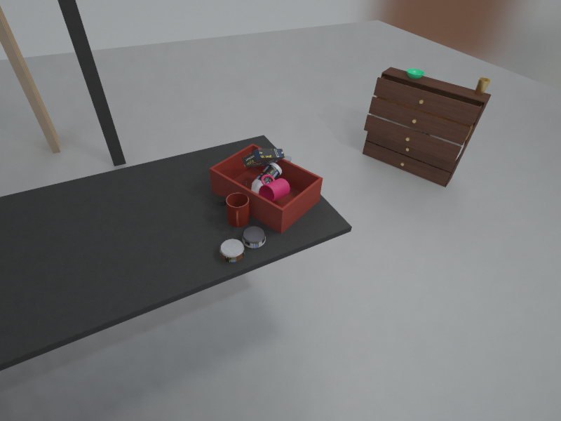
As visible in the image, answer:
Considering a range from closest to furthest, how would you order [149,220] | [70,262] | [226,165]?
1. [70,262]
2. [149,220]
3. [226,165]

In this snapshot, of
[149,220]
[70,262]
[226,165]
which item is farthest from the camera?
[226,165]

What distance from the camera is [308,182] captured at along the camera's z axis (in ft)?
4.66

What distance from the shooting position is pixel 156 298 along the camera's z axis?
106.7 cm

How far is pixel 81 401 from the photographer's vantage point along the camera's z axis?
4.698ft

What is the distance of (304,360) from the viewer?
1601mm

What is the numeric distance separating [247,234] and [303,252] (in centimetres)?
91.0

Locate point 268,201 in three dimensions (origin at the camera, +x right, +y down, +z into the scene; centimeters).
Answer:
(-4.5, -3.2, 124.8)

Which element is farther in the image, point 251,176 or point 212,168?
point 251,176

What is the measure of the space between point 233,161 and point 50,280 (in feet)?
2.57

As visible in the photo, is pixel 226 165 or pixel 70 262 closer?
pixel 70 262

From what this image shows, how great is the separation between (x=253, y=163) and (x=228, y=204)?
202 mm

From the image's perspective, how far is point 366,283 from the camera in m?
1.94

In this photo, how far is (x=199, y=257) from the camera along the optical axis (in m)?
1.19

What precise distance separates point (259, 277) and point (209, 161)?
724mm

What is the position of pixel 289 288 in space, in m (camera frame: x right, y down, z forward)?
(0.053, 0.430, 1.896)

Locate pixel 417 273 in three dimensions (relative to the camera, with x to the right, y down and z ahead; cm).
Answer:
(80.8, 37.0, 201.3)

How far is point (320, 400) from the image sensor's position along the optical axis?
1476 millimetres

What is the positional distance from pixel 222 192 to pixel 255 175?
0.21 m

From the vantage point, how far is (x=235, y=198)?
1.32 m

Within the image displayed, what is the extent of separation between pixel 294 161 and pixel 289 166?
1.40 m

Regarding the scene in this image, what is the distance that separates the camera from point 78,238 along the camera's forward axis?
123.2 centimetres

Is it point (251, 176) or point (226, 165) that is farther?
point (251, 176)
